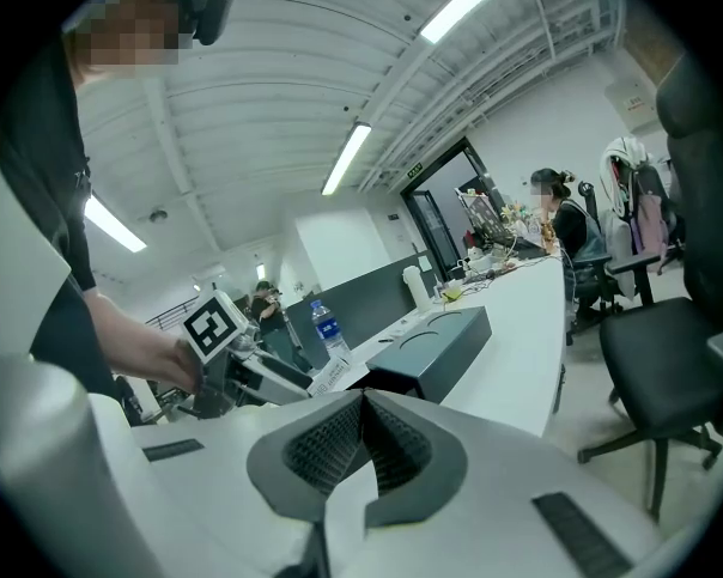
### Compared with the spot at (259, 363), is the dark teal container at (433, 341) closer to the camera?
no

### Could you check if the spot at (408, 158) is closer to the camera than 6 meters?
yes

### Give me the range from the camera to the spot at (348, 250). Use m.
2.84 meters

